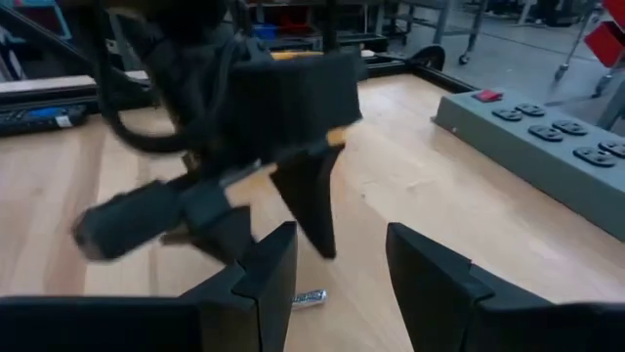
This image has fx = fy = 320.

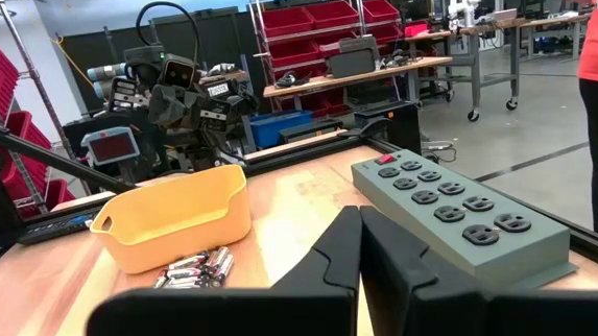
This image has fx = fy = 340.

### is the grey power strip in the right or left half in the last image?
right

